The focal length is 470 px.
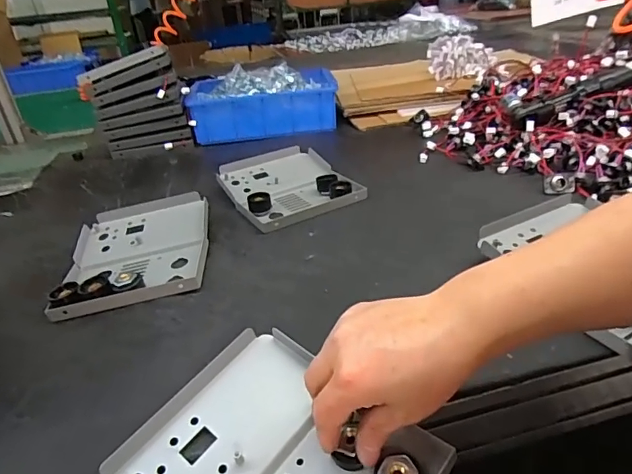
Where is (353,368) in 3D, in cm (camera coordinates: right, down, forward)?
(2.0, 7.0, 25.0)

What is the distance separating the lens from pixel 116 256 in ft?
1.836

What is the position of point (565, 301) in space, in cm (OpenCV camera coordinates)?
(13.0, 3.4, 24.4)

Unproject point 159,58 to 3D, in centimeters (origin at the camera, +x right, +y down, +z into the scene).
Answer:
(-29.2, -33.3, 86.8)

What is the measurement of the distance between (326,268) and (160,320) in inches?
6.76

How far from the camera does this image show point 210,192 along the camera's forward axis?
70.6 centimetres

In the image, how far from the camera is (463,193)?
2.064ft

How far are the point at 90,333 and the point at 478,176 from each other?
1.748 feet

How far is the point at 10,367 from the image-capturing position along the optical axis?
16.60 inches

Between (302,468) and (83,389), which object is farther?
(83,389)

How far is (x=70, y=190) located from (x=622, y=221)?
2.652 ft

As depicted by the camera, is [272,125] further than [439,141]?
Yes

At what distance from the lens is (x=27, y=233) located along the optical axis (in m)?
0.692

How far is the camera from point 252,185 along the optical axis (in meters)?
0.679

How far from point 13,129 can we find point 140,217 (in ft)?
2.514

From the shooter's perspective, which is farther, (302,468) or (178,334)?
(178,334)

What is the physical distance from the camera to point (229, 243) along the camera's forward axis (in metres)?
0.559

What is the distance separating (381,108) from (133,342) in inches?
28.04

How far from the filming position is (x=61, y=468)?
0.316 meters

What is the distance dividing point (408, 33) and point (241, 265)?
69.95 inches

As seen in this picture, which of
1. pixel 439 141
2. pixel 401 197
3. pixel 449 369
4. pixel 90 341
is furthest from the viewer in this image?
pixel 439 141

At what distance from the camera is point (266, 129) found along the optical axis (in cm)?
92.4

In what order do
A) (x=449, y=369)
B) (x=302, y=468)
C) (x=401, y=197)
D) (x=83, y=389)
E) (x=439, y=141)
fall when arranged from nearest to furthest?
(x=449, y=369) → (x=302, y=468) → (x=83, y=389) → (x=401, y=197) → (x=439, y=141)
